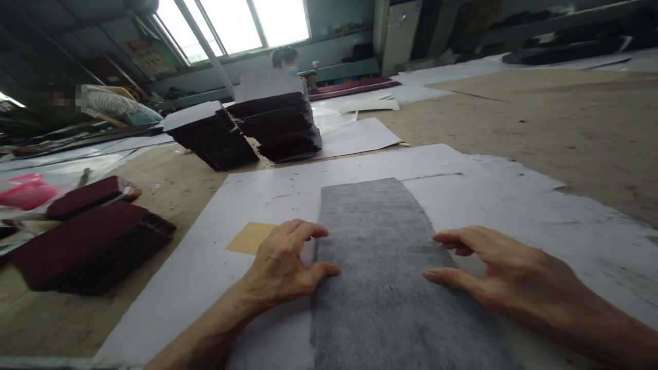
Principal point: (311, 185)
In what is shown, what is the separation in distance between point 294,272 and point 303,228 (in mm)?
58

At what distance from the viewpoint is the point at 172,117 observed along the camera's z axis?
41.7cm

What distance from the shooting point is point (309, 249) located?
24.4 cm

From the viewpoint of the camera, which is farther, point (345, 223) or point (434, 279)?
point (345, 223)

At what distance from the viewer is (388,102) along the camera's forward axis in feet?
2.356

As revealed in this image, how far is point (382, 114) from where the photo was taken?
0.650 meters

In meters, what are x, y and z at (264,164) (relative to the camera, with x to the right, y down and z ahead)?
(-0.147, -0.086, 0.519)

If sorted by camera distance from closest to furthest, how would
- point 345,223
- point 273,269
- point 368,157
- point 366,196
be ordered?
point 273,269 → point 345,223 → point 366,196 → point 368,157

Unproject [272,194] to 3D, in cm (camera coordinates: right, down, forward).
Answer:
(-8.8, 2.9, 37.7)

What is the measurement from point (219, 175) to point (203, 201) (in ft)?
0.451

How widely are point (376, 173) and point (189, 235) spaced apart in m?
0.416

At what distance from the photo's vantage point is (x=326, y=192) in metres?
0.344

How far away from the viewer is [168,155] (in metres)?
0.697

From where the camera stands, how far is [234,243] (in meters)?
0.286

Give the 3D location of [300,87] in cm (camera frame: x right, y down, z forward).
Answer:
(-2.3, -28.7, 36.3)

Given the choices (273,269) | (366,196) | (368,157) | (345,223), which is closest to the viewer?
(273,269)

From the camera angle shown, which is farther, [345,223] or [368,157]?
[368,157]

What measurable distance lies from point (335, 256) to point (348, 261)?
1.9 centimetres

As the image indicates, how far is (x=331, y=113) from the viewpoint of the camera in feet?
2.528

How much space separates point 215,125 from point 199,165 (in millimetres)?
265

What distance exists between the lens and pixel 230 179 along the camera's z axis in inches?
18.62

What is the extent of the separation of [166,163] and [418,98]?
1.079 metres
